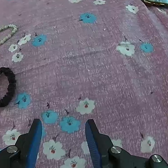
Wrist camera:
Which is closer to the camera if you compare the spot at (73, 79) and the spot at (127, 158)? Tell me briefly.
The spot at (127, 158) is closest.
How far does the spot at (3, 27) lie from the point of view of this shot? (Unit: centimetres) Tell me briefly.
The camera is 23.3 cm from the spot at (3, 27).
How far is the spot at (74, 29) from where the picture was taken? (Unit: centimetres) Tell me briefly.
About 20.7 cm from the camera.
